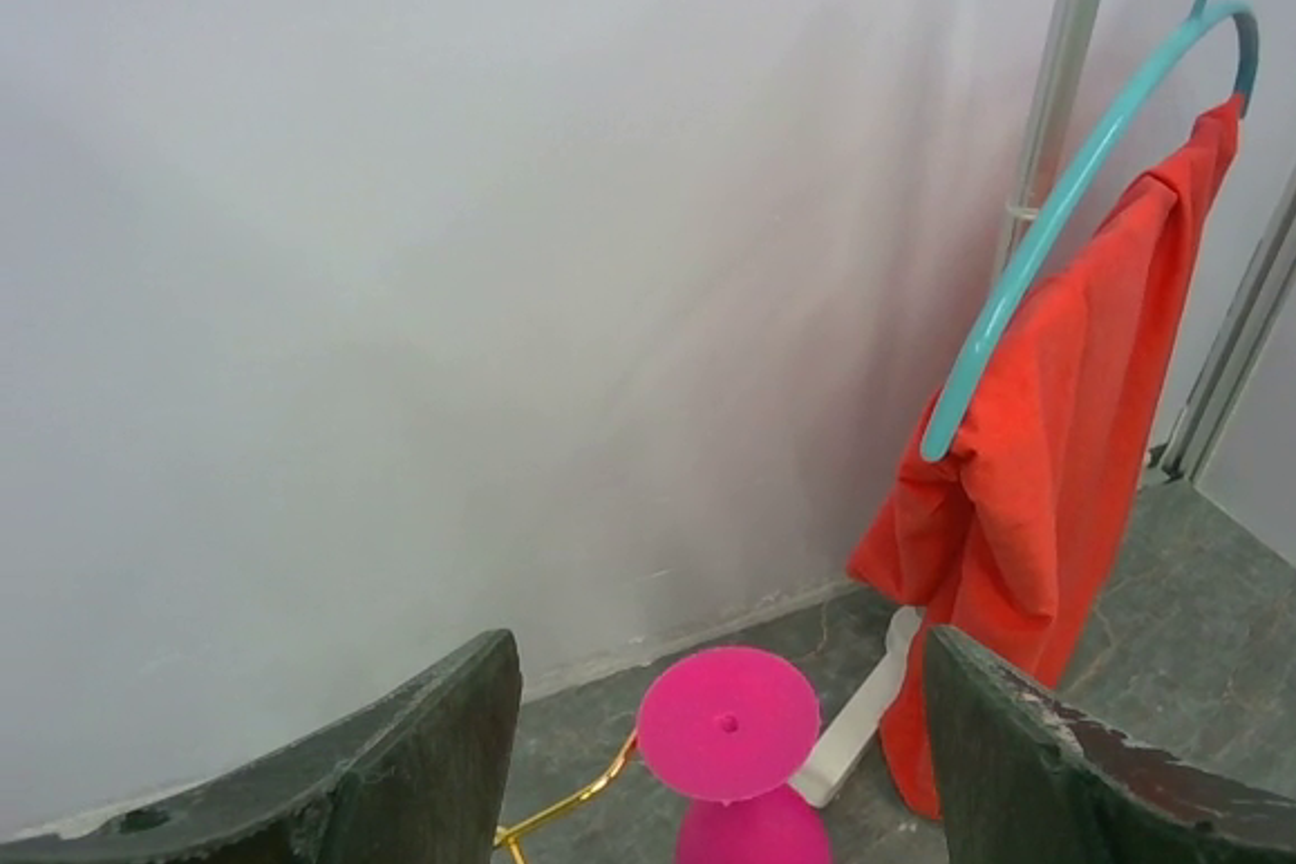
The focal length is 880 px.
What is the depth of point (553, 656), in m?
0.67
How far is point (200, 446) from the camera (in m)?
0.46
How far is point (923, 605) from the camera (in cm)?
55.8
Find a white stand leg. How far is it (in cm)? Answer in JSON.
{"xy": [847, 735], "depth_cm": 63.9}
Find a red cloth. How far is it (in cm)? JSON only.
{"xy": [997, 538], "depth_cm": 39.6}
